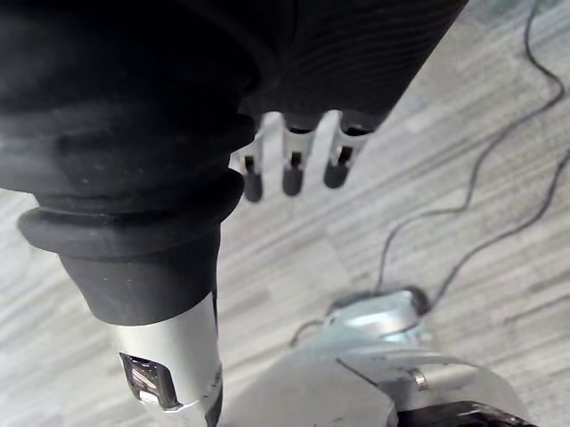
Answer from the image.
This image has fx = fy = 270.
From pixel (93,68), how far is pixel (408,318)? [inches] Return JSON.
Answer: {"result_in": 20.5}
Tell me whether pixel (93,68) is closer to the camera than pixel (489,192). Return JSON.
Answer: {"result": true}
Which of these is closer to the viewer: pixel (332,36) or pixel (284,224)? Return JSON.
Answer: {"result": "pixel (332,36)"}
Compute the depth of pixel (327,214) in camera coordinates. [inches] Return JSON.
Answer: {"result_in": 21.9}
